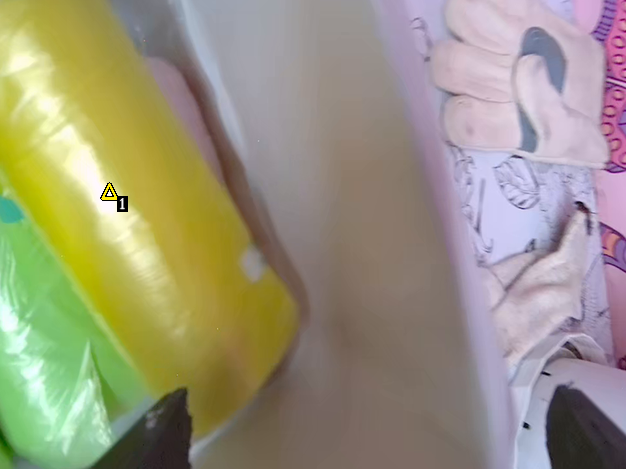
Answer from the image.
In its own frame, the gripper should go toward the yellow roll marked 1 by 0.075 meters to the left and 0.027 meters up.
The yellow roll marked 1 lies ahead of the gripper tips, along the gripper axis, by 0.045 meters.
